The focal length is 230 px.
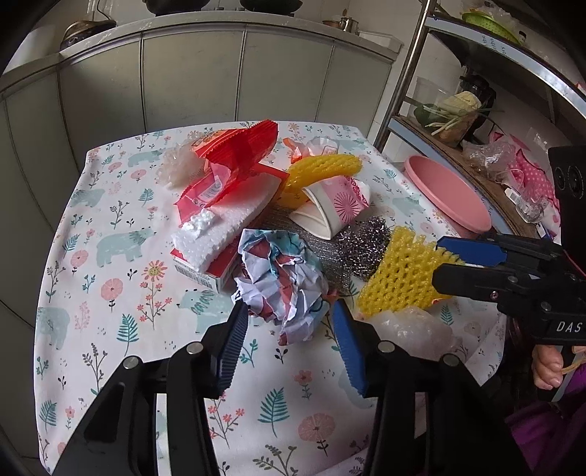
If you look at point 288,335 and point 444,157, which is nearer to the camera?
point 288,335

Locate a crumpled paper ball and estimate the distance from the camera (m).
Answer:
(282, 279), 0.123 m

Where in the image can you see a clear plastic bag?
(414, 330)

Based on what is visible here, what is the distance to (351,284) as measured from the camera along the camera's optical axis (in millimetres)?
185

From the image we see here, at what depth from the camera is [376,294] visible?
14.6 cm

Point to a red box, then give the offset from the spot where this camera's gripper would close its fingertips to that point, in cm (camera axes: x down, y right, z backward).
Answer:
[223, 271], offset (-2.0, -4.3, -0.8)

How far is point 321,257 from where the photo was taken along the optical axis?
0.19 metres

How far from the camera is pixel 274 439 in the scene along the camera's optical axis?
10.0 cm

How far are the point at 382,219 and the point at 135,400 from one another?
10.90 inches

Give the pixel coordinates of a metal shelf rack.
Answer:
[409,69]

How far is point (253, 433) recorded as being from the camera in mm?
101

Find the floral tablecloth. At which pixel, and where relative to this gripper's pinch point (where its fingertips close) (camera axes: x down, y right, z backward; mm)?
(121, 279), offset (-10, -140, -16)

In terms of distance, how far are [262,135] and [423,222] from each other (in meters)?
0.24

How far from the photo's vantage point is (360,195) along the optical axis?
0.739ft

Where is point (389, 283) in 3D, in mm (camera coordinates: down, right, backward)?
(22, 64, -135)

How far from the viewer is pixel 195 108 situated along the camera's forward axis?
28.69 inches

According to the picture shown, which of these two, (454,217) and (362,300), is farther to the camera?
(454,217)

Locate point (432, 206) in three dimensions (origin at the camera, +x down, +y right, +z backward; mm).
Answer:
(-64, 211, -285)

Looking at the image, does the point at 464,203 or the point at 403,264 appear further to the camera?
the point at 464,203

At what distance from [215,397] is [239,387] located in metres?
0.06

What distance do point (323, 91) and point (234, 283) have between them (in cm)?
105.8

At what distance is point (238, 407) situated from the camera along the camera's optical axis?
11.1cm
